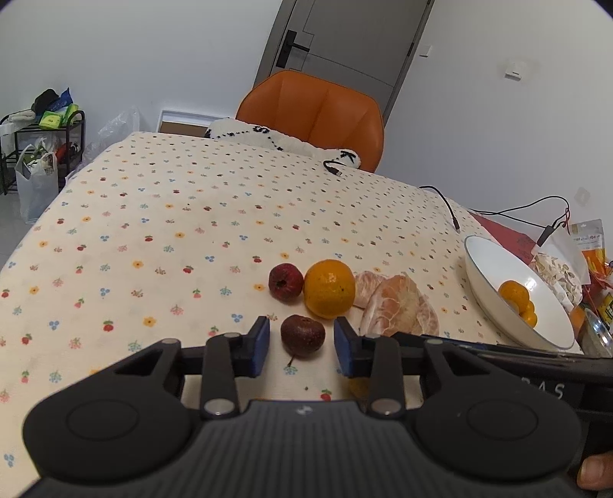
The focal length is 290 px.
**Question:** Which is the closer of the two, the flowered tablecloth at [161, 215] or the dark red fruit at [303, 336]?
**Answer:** dark red fruit

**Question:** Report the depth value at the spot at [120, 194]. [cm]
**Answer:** 24

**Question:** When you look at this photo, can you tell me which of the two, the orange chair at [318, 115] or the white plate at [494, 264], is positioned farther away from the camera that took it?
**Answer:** orange chair

